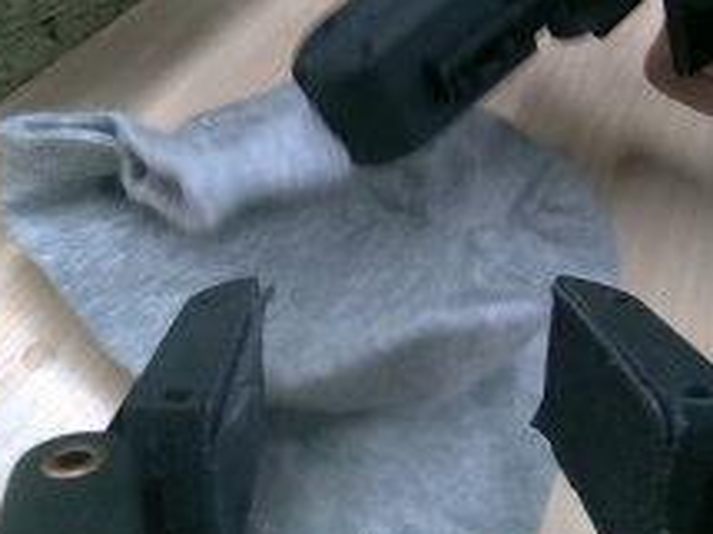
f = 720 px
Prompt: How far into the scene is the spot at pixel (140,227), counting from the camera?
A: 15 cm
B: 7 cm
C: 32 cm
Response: A

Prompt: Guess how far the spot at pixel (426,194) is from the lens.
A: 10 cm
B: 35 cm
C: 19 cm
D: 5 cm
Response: C

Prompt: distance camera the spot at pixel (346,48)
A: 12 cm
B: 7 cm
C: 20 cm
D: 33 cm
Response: A

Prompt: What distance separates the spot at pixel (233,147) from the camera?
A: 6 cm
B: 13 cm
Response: B

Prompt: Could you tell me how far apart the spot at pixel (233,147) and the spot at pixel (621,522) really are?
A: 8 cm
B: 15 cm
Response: A

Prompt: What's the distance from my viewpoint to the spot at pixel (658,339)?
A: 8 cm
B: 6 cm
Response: A

